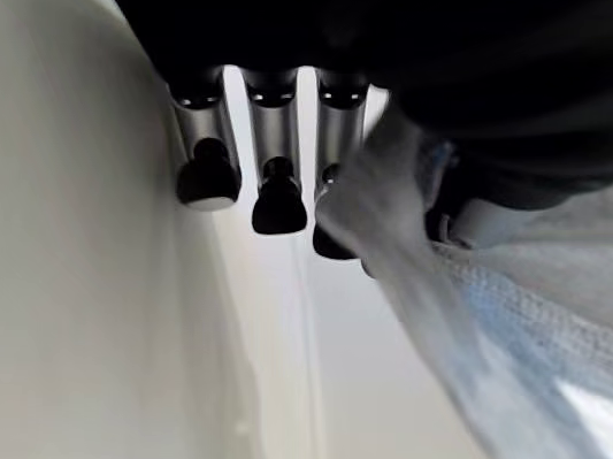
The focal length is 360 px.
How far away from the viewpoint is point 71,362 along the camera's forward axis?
3.13 inches

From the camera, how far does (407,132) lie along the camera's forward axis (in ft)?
0.265

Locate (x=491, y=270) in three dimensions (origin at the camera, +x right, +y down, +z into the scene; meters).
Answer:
(0.078, 0.017, 0.146)

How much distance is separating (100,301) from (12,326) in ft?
0.069

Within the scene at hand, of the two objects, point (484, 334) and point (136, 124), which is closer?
point (136, 124)

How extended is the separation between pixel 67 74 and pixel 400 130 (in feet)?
0.251

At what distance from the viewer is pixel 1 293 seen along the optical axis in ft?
0.222

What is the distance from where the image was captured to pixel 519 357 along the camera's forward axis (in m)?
0.157

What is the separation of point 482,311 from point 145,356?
0.128m

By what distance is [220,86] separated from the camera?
0.348ft

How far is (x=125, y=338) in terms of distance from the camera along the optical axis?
9.5cm

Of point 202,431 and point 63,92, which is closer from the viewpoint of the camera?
point 63,92

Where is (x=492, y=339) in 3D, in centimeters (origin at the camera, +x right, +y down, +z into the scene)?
(8.1, 4.8, 15.0)

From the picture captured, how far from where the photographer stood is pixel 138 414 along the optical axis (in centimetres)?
9.6

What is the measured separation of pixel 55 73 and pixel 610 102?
105 mm

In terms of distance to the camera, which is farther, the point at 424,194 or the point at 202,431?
the point at 202,431

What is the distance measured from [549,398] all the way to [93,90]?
21.7 cm

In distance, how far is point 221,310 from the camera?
14.2 centimetres

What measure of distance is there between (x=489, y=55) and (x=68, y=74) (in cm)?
8.8

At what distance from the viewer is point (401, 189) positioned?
84 millimetres

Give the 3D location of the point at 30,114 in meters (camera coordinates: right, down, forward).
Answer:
(-0.055, -0.023, 0.078)
